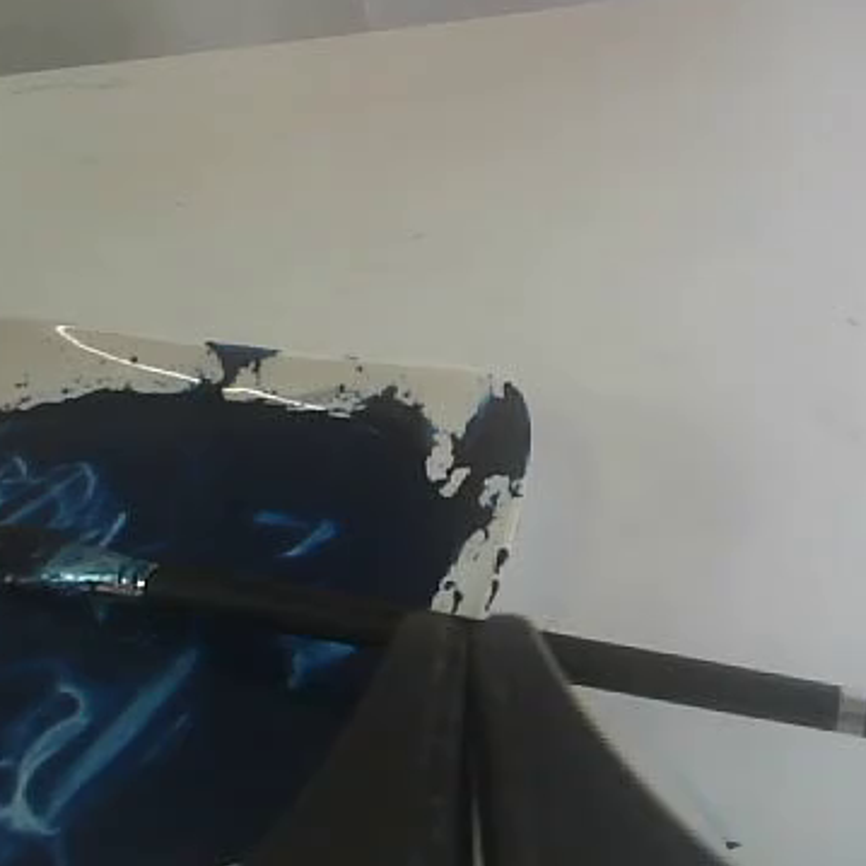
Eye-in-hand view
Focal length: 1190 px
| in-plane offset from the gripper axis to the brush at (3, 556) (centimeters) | 13 to the left, 10 down |
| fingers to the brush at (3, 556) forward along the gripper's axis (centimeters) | 22 |
